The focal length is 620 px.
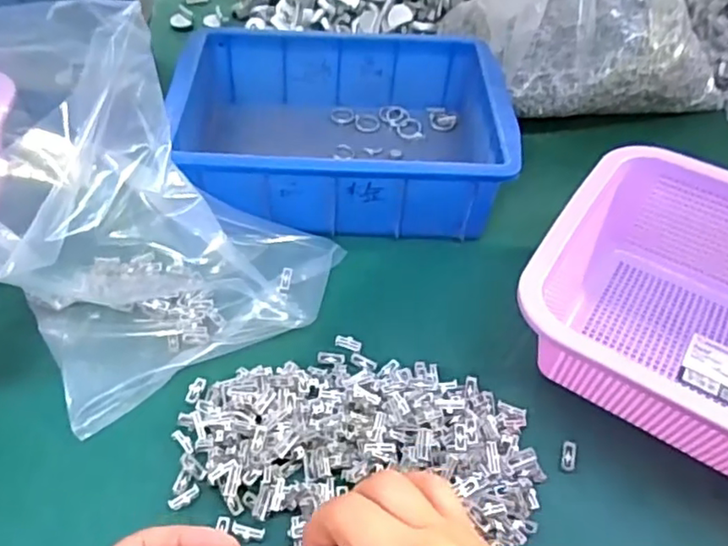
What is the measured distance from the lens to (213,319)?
0.39 meters

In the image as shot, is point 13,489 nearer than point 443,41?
Yes

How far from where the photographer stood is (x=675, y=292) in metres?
0.44

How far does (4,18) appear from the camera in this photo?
288mm

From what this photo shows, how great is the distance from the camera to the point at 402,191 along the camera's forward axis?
423 mm

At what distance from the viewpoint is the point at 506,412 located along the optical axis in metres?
0.36

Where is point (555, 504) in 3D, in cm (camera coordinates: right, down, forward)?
(9.9, 12.1, 33.0)

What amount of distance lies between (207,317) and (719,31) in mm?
524

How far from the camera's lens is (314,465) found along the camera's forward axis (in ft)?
1.08

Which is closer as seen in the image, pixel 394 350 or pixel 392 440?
pixel 392 440

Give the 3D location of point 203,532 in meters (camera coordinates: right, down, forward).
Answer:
(-0.065, 0.104, 0.244)

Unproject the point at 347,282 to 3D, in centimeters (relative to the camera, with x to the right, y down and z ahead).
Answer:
(-1.2, 0.7, 42.1)

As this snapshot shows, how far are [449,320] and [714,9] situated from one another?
418 millimetres

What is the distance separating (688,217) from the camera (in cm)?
43.2

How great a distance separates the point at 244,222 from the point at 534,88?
0.894ft

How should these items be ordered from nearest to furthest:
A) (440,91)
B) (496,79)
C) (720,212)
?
(720,212)
(496,79)
(440,91)

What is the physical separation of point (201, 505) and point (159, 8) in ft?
1.79

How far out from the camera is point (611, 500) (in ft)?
1.10

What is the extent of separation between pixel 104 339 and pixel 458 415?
0.22 metres

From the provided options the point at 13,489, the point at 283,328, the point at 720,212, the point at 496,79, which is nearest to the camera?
the point at 13,489

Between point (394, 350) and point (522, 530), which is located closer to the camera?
point (522, 530)

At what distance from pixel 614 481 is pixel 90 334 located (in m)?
0.31

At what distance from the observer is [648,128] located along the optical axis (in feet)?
1.88
